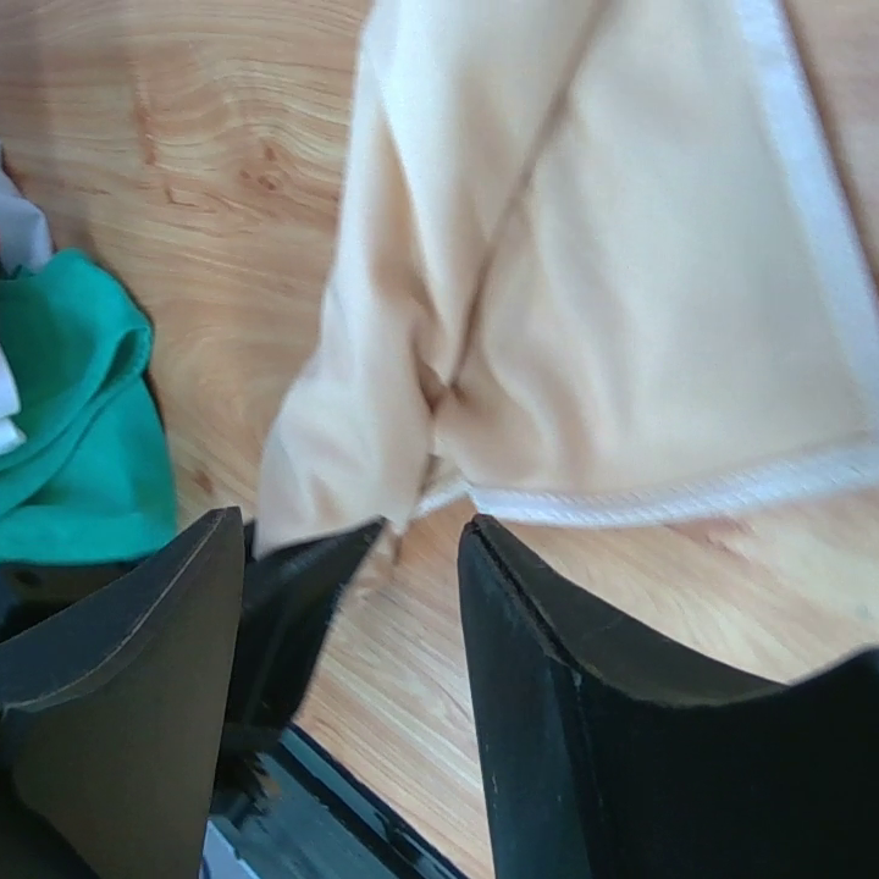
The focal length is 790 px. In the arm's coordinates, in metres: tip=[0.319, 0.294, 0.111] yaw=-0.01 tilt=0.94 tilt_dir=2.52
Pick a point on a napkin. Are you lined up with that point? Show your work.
Napkin: pixel (625, 276)
Where the gripper would land if lowered vertically: (621, 405)
Offset right in the image ≈ -0.003 m
Offset up in the image ≈ 0.034 m
Image right, in the arm's axes = (cos(yaw), sin(yaw)) = (cos(-0.01), sin(-0.01)) = (1.000, -0.010)
Image up, in the arm's axes = (-sin(yaw), cos(yaw)) = (0.010, 1.000)
Move = offset right · image right + offset up · image up = -0.003 · (1.000, -0.010) + 0.034 · (0.010, 1.000) = (-0.003, 0.034) m
New position = tip + move = (0.319, 0.294) + (-0.003, 0.034) = (0.316, 0.328) m
Distance to move = √((-0.003)² + 0.034²) = 0.034 m
Lined up (within 0.02 m)? 0.034 ≥ 0.02, so no
